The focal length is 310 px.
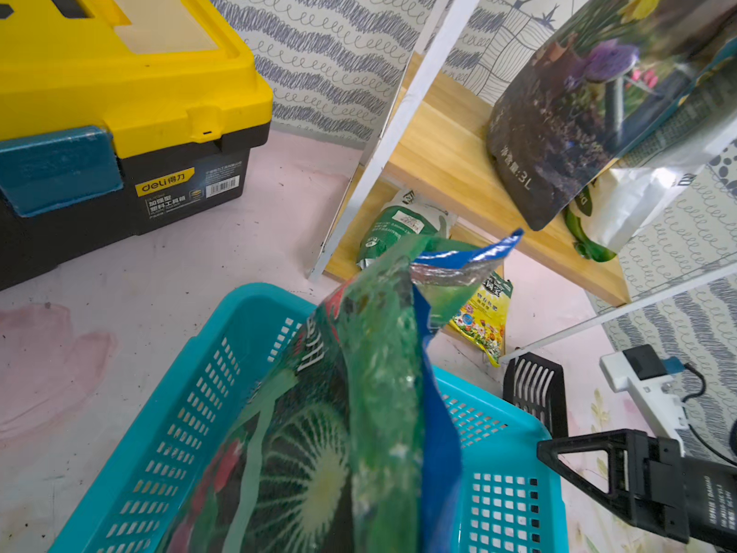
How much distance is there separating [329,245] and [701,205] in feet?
2.297

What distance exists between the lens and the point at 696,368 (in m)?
0.552

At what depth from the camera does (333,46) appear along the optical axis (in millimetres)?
447

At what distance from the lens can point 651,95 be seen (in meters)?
0.188

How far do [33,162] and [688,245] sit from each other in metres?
0.899

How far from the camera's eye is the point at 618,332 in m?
0.672

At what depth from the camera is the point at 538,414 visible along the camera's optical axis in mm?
449

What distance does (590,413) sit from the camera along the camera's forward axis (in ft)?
1.650

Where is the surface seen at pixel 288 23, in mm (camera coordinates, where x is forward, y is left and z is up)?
(414, 107, 319)

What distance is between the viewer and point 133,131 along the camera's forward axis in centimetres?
23.4

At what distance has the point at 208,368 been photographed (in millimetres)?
232

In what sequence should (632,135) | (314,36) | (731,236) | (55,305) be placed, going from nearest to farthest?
(632,135) → (55,305) → (314,36) → (731,236)

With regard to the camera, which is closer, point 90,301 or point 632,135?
point 632,135

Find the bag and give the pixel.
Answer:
(365, 383)

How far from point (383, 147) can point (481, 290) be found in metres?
0.281

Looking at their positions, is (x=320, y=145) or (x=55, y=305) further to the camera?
(x=320, y=145)

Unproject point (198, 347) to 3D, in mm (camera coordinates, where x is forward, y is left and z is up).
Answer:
(218, 116, -45)

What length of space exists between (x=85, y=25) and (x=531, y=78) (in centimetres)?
34.7
